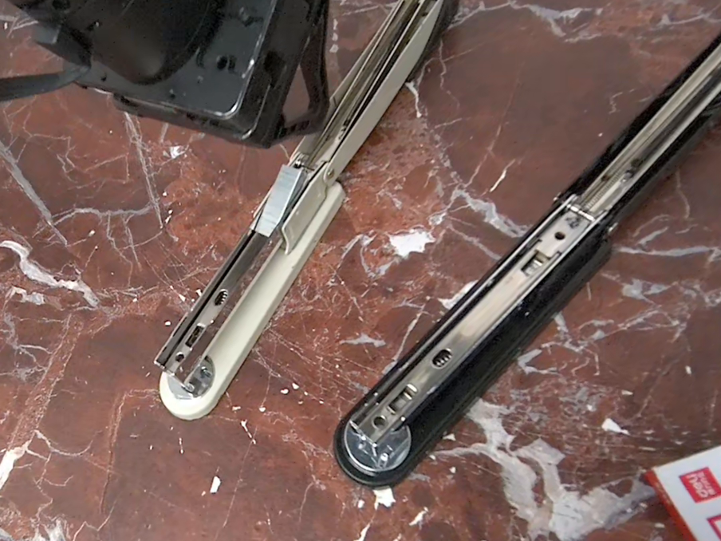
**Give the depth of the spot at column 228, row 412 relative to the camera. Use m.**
approximately 0.278 metres

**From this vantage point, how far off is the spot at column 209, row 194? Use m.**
approximately 0.347 metres

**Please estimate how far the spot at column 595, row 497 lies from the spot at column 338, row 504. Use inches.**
approximately 4.0 inches

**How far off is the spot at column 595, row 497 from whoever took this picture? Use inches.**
approximately 9.8 inches

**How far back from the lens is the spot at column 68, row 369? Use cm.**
approximately 30.0 centimetres

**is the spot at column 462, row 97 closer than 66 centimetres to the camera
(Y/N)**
Y

